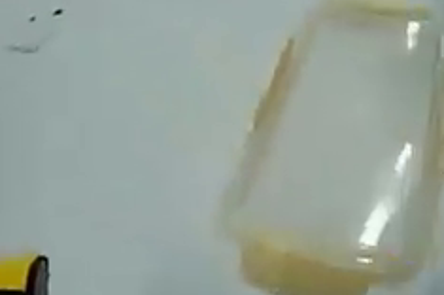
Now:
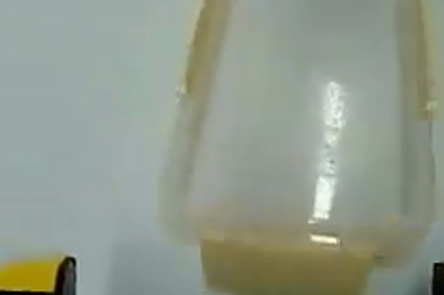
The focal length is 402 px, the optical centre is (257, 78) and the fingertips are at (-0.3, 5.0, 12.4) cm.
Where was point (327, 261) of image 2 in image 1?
[339, 274]
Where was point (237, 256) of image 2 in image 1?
[271, 262]
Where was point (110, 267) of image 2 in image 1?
[162, 267]
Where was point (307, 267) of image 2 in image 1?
[323, 278]
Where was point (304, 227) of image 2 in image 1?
[327, 245]
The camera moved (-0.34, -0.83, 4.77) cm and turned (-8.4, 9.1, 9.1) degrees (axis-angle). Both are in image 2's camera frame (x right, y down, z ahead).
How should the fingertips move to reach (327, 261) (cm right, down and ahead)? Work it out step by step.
Same point in image 1: (339, 274)
Lens distortion: large, but it mostly cancels out here
Corrected for the turn = (339, 274) rotated by (8.4, -9.1, -9.1) degrees = (295, 193)
Disparity in y = 193 - 261 = -68 px
Pixels from centre = 193 - 78 = 115 px
Depth = (focal length × move down - pixels from centre × move ahead) / disparity = (402 × (-0.83) - 115 × 4.77) / (-68) = (-333.66 - 548.55) / (-68) = -882.21 / (-68) = 13.0 cm
Right of the camera ≈ 2.5 cm
Down from the camera ≈ 6.5 cm
From the fingertips = (right, down, depth) - fingertips = (2.5, 6.5, 13.0) - (-0.3, 5.0, 12.4) = (2.8, 1.5, 0.6) cm
Is that point where the fingertips would close? maybe
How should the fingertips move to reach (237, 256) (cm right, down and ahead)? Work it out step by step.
Same point in image 1: (271, 262)
Lens distortion: large, but it mostly cancels out here
Corrected for the turn = (271, 262) rotated by (8.4, -9.1, -9.1) degrees = (231, 196)
Disparity in y = 196 - 256 = -60 px
Pixels from centre = 196 - 78 = 118 px
Depth = (focal length × move down - pixels from centre × move ahead) / disparity = (402 × (-0.83) - 118 × 4.77) / (-60) = (-333.66 - 562.86) / (-60) = -896.52 / (-60) = 14.9 cm
Right of the camera ≈ -0.8 cm
Down from the camera ≈ 7.1 cm
From the fingertips = (right, down, depth) - fingertips = (-0.8, 7.1, 14.9) - (-0.3, 5.0, 12.4) = (-0.5, 2.1, 2.5) cm
Is that point where the fingertips would close? no
